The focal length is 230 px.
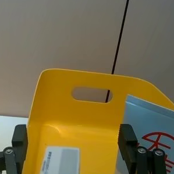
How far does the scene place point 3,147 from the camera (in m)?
0.373

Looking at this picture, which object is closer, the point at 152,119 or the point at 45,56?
the point at 152,119

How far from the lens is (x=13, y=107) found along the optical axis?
462mm

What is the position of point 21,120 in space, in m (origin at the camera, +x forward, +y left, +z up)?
(0.458, 0.134, -0.069)

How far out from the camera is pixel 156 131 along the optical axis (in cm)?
18.8

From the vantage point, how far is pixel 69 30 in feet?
1.366

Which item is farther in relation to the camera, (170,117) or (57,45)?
(57,45)

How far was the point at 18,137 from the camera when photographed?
0.500ft

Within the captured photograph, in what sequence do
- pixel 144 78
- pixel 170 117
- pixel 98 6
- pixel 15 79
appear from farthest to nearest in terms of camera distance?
1. pixel 144 78
2. pixel 15 79
3. pixel 98 6
4. pixel 170 117

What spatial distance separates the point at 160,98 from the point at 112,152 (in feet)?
0.418

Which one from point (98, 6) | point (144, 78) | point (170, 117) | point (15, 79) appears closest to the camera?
point (170, 117)

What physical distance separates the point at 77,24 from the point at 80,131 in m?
0.205

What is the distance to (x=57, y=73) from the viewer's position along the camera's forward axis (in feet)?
1.371

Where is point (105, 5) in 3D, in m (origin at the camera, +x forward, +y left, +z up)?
(0.409, -0.032, 0.144)

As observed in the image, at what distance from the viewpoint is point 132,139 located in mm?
163

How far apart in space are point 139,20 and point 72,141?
0.833 feet

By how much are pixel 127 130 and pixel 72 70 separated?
28.8cm

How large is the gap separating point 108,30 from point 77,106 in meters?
0.155

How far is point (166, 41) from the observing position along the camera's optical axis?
0.454 m

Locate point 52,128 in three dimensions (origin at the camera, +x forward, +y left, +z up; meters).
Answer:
(0.445, 0.069, -0.081)

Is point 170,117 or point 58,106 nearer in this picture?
point 170,117

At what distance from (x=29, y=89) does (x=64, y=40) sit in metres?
0.122

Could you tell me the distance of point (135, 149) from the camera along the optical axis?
157mm
